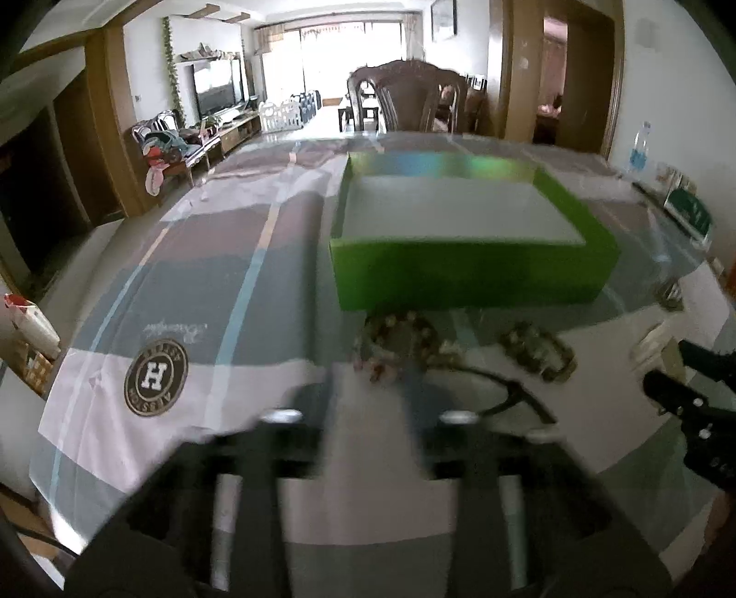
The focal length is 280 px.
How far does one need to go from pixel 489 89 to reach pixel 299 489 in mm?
2762

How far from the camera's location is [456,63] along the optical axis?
260.6 centimetres

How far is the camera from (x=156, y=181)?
2139 mm

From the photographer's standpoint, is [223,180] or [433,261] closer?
[433,261]

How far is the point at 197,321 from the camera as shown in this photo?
0.24 metres

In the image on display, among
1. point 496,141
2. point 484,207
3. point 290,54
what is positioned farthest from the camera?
point 290,54

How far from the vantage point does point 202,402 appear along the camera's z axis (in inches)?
7.15

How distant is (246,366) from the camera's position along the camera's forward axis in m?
0.21

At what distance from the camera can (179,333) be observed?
0.23 metres

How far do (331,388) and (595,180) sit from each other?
0.71 metres

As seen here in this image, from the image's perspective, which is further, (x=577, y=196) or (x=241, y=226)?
(x=577, y=196)

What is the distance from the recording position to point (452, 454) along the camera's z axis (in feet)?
0.23

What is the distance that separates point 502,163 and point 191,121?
4210 millimetres

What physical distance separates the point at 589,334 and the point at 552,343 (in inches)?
2.13

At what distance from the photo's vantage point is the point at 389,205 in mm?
342

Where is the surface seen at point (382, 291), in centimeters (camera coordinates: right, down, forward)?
(1.2, 0.0, 22.7)

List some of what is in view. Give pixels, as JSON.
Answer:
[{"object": "glasses", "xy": [515, 391]}, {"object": "bracelet", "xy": [395, 338]}]

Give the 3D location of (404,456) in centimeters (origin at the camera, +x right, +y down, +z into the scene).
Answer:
(2.3, 10.5, 15.7)
